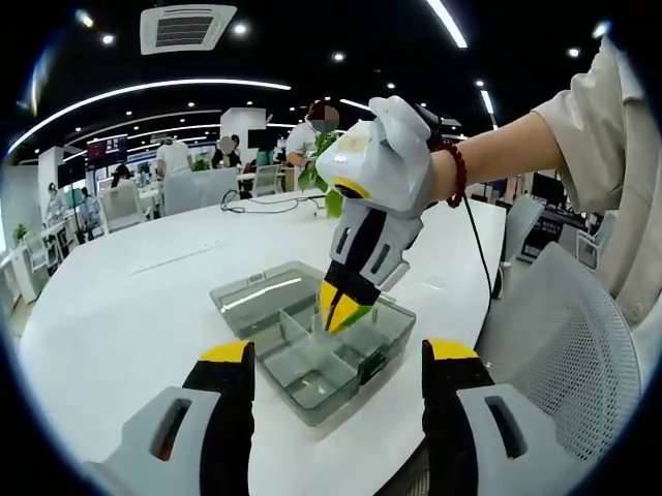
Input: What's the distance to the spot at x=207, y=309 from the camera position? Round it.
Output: The spot at x=207, y=309 sits 11in from the camera.
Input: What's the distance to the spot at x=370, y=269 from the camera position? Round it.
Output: The spot at x=370, y=269 sits 7in from the camera.
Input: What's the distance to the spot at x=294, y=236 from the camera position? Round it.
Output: The spot at x=294, y=236 sits 23in from the camera.
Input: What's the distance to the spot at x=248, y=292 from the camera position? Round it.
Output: The spot at x=248, y=292 sits 11in from the camera.
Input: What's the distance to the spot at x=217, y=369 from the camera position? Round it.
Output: The spot at x=217, y=369 sits 3in from the camera.
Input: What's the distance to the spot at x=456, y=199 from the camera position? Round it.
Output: The spot at x=456, y=199 sits 7in from the camera.
